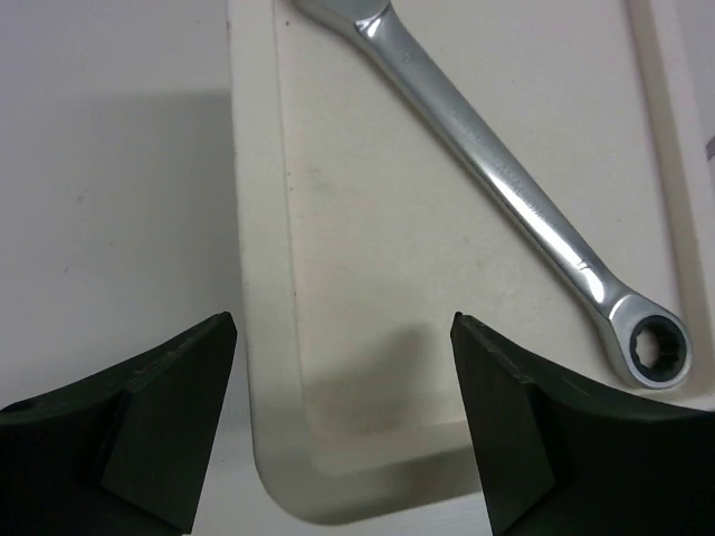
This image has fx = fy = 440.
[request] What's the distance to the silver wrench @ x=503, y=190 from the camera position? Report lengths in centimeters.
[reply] About 16.8 cm from the camera.
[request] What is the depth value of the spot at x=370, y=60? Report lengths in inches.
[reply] The spot at x=370, y=60 sits about 6.8 in away.
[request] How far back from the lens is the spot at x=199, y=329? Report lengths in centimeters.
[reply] About 12.6 cm.
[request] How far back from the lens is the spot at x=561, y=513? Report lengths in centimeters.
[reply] About 7.4 cm from the camera.
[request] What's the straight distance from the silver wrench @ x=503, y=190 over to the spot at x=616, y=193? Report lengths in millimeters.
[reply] Around 55 mm, point to point.
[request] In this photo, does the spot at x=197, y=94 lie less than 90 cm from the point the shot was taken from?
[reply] yes
